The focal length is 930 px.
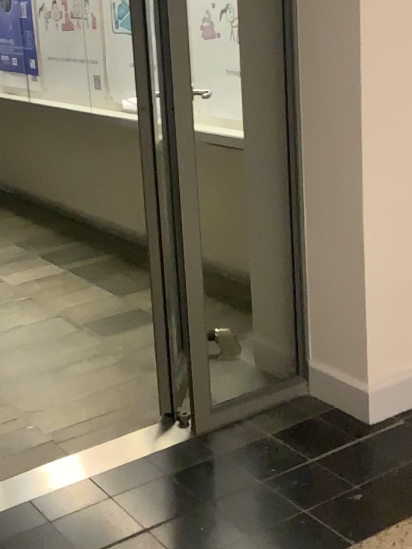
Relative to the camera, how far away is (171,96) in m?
2.84

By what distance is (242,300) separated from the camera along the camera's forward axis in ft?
14.1

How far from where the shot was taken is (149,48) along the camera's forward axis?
284 cm

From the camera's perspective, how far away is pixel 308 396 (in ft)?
11.2

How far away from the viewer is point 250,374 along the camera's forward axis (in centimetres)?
356

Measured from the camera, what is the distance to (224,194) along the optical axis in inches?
175

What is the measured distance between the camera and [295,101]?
10.5 feet

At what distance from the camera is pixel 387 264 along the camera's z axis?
3137mm

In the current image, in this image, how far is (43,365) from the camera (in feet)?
12.4

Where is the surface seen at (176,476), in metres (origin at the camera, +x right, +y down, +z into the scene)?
(-0.09, 0.62, 2.93)
